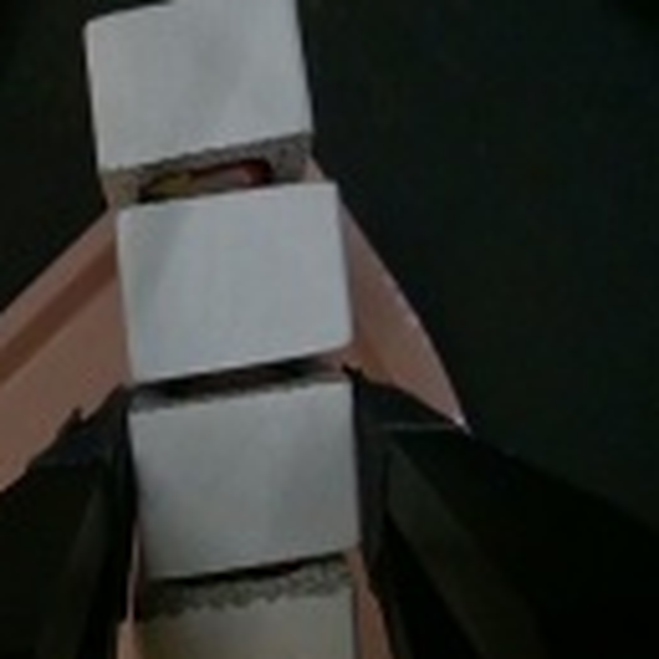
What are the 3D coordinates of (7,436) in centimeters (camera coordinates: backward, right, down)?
(-22.8, -9.6, 2.4)

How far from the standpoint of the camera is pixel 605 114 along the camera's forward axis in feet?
0.728

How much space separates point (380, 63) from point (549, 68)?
44 mm

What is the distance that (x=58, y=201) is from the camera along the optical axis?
22.7cm

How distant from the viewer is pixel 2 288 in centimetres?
22.8

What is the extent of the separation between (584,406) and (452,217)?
0.169ft

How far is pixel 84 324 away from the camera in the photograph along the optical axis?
0.734 feet

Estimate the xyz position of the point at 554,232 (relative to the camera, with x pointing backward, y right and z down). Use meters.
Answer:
(-0.224, 0.059, -0.019)

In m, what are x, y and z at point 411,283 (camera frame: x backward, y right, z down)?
(-0.224, 0.021, -0.009)

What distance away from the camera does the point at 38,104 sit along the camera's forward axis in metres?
0.226

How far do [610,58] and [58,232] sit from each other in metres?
0.154

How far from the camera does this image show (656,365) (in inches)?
8.86

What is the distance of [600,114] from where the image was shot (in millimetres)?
222

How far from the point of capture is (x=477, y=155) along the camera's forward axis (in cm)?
22.3

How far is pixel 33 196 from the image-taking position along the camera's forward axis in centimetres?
22.7

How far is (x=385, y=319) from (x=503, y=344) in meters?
0.032
